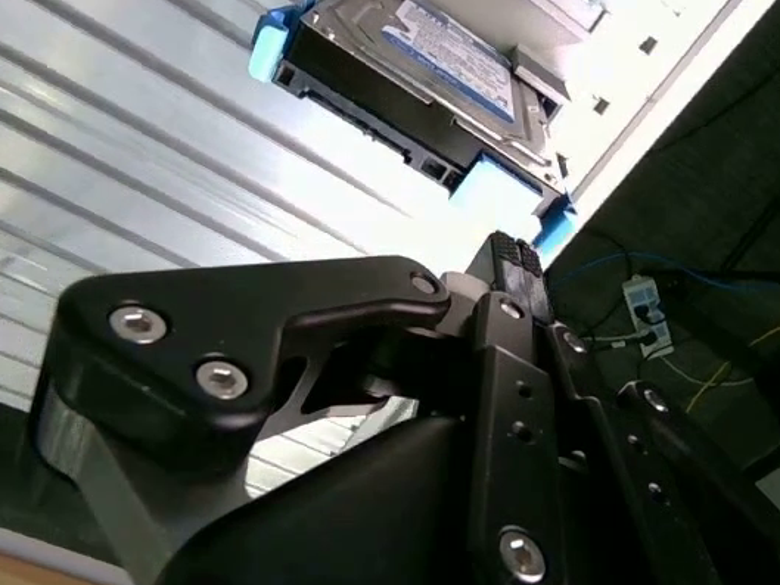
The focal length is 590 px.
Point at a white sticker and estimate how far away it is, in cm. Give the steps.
Position in the image: (434, 39)
Edge pixels: (396, 14), (512, 95)
Apparent size = √((512 − 396)² + (95 − 14)²) = 141 px
True size ≈ 5.8 cm
Distance = focal length × true size ÷ apparent size = 590 × 5.8 ÷ 141 = 24.3 cm
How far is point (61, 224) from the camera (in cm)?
38.5
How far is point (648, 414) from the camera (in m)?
0.116
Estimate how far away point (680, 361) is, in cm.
148.0
